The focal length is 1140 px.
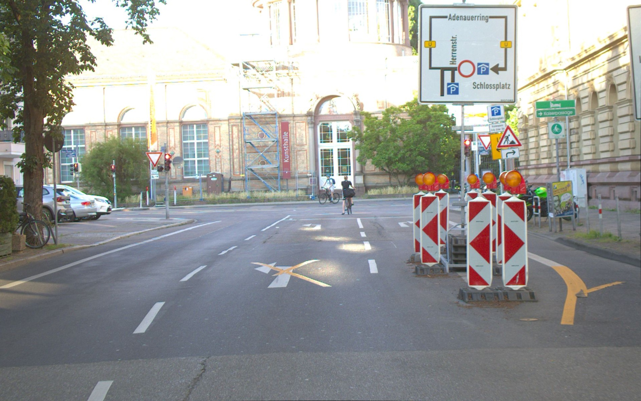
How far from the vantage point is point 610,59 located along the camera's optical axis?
134ft

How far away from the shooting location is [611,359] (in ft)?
30.8

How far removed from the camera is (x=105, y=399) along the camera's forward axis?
316 inches

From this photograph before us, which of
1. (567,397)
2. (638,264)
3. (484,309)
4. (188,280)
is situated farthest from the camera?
(638,264)

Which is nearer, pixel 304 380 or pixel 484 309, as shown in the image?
pixel 304 380

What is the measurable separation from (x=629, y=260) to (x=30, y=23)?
48.7 feet

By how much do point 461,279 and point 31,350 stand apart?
7.56 metres

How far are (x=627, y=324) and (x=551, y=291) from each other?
318 cm

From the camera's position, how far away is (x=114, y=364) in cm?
964

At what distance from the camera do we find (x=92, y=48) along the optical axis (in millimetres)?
28415

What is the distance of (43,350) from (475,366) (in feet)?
13.4

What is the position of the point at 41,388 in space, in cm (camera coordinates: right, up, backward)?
(-209, -144, -862)

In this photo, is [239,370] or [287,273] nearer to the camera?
[239,370]

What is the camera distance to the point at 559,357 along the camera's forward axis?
31.1ft

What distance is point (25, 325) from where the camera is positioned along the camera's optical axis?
42.2ft

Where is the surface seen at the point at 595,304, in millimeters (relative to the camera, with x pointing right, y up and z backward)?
(3238, -1250, -13362)

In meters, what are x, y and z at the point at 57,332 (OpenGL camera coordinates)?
(-2.76, -1.43, -12.09)

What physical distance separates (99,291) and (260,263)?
4308 mm

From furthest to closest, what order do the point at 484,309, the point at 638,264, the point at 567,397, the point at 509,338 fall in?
the point at 638,264 > the point at 484,309 > the point at 509,338 > the point at 567,397

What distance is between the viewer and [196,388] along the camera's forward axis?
832 centimetres

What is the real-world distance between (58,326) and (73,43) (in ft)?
47.0

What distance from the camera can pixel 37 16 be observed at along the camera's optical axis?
26829 millimetres

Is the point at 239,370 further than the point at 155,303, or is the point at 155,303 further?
the point at 155,303
